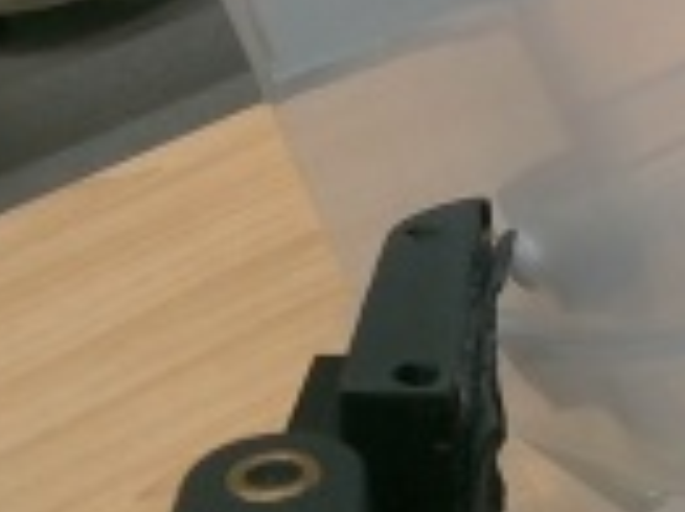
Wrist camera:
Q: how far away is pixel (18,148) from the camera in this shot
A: approximately 1.667m
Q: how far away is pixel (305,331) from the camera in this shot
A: approximately 0.397m
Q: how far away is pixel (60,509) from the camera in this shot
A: approximately 0.366m
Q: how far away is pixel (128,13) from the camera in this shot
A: approximately 1.903m
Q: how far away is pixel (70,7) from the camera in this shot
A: approximately 1.953m
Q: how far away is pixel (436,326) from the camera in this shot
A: approximately 0.086m
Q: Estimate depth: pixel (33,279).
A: approximately 0.456m
